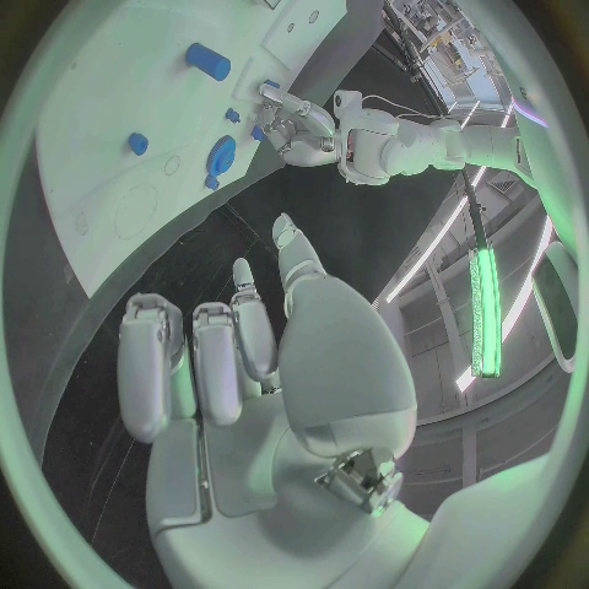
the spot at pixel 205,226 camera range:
0.71 m
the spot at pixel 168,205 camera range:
0.19 m
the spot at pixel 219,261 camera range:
0.78 m
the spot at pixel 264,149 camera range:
0.38 m
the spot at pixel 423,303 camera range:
2.15 m
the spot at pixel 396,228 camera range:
1.07 m
